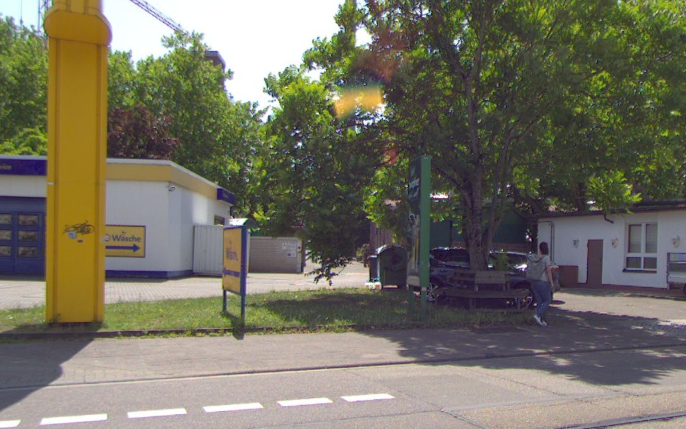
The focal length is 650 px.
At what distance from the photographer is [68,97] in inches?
439

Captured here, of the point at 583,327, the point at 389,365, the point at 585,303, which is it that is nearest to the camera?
the point at 389,365

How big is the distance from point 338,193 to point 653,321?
7741mm

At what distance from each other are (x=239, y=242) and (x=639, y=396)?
739 centimetres

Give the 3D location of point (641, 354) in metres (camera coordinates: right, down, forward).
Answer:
(4.65, 2.08, 9.70)

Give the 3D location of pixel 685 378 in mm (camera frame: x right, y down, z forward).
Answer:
(4264, 1947, 7688)

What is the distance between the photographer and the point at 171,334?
34.8ft

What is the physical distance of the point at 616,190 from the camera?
16.8 m

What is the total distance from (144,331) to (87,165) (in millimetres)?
2777

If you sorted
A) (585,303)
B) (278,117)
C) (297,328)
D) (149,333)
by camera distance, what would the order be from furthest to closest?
(585,303), (278,117), (297,328), (149,333)

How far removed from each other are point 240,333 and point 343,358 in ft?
8.26

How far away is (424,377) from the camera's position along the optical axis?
7.58 m

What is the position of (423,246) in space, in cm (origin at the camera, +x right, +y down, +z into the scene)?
(166, 63, 1325)

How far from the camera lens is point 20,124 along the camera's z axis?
4076 cm

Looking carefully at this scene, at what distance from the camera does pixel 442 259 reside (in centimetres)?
1814

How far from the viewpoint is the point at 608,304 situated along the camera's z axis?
17.4 metres

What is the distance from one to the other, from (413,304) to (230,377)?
746 centimetres

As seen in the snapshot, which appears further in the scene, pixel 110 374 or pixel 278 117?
pixel 278 117

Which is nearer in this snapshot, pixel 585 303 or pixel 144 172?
pixel 585 303

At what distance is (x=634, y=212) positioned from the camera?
25.8 m

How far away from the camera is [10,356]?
29.1 feet

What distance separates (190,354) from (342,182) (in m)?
6.00

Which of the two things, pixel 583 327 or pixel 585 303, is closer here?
pixel 583 327
